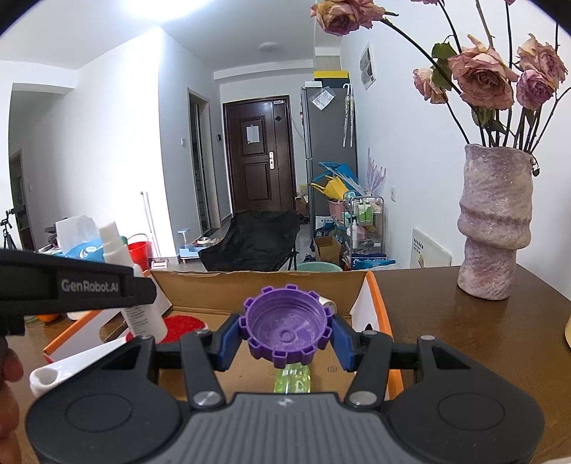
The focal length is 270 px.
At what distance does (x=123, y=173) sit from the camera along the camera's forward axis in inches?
93.63

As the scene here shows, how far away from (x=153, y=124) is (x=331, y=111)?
6.163 feet

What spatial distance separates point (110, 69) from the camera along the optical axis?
6.349 feet

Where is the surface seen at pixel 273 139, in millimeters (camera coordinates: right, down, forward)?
(-236, -2038, 4270)

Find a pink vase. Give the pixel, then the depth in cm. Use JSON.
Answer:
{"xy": [494, 221], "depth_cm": 29.6}

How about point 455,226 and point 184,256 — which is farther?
point 184,256

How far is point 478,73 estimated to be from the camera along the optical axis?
0.151 metres

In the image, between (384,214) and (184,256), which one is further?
(184,256)

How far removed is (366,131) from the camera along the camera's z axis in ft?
7.009

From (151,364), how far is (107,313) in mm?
283

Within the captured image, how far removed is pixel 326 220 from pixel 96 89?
318.6 cm

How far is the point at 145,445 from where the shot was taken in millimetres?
36

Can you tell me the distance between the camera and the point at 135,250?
2.433m

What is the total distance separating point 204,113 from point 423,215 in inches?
143.16

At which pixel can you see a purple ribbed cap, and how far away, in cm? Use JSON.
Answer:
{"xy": [286, 327], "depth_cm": 14.6}

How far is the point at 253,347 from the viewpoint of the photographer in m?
0.122

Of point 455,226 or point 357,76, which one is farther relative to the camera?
point 357,76

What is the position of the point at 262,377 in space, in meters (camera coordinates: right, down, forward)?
(-0.026, 0.125, 0.258)

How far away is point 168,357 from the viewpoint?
0.286 feet
